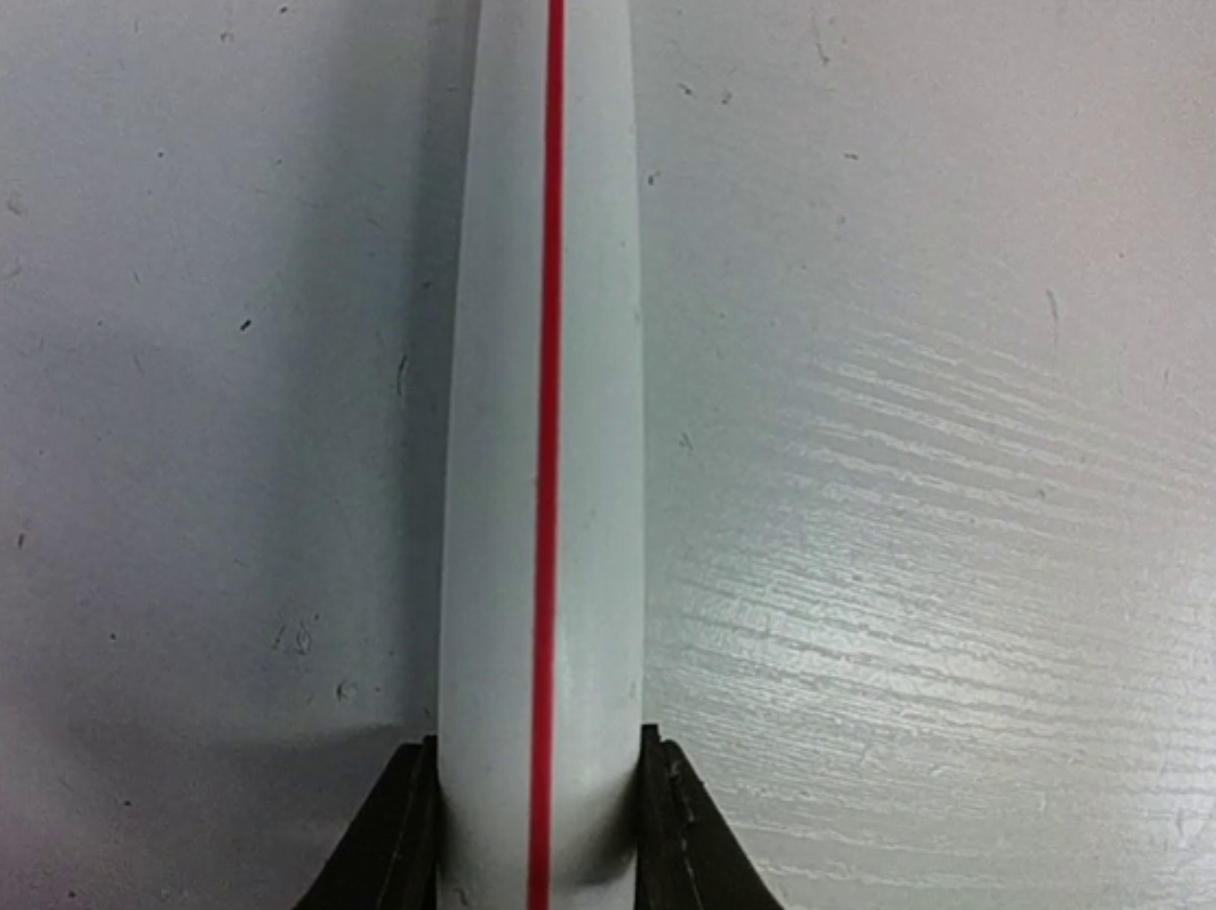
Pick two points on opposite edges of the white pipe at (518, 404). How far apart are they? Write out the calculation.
Real size ≈ 2.8 cm
Edges: (452, 403), (640, 408)
Apparent size = √((640 − 452)² + (408 − 403)²) = 188 px
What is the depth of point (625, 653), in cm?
9.7
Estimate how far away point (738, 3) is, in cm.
13.4
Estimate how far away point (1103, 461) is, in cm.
11.0
